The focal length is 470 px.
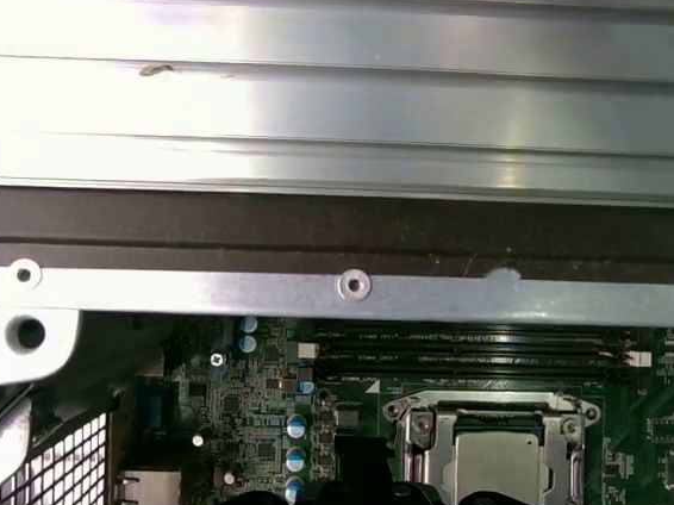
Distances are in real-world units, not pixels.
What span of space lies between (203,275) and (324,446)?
169mm

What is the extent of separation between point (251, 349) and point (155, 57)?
164 mm

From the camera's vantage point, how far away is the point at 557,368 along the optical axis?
0.221m

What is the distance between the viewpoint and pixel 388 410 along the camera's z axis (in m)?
0.218

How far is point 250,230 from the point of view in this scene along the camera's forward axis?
0.231 feet

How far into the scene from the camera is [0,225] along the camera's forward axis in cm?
7.0

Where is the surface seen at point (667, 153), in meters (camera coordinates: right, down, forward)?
(0.182, -0.055, 0.263)

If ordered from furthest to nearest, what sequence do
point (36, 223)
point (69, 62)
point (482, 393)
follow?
point (69, 62) > point (482, 393) > point (36, 223)

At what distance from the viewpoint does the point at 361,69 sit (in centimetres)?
25.6

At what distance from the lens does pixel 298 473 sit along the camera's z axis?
8.46 inches

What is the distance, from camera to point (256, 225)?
2.77 inches

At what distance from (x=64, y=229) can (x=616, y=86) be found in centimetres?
28.7

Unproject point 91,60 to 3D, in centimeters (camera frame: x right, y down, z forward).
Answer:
(-13.2, -10.3, 24.9)

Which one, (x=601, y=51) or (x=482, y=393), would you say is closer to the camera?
(x=482, y=393)

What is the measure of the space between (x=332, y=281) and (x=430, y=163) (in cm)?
20.3

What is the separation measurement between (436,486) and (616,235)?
176mm

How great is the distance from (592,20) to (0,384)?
307mm

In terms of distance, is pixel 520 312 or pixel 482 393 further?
pixel 482 393

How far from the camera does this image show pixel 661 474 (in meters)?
0.224

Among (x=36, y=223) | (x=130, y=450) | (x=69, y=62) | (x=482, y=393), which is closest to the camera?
(x=36, y=223)

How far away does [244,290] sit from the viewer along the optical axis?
0.072m

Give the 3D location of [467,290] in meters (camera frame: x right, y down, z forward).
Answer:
(0.020, 0.006, 0.073)

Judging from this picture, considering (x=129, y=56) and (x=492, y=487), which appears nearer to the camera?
(x=492, y=487)
